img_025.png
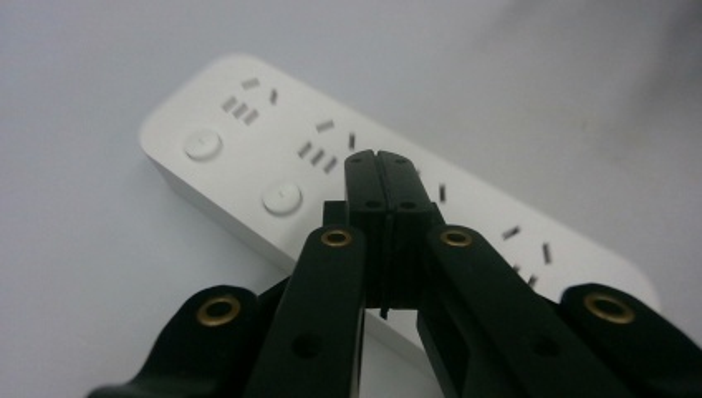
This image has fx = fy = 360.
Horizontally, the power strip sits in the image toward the left.
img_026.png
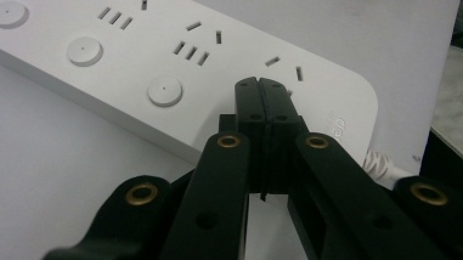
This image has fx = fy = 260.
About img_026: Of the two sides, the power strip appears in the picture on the left.
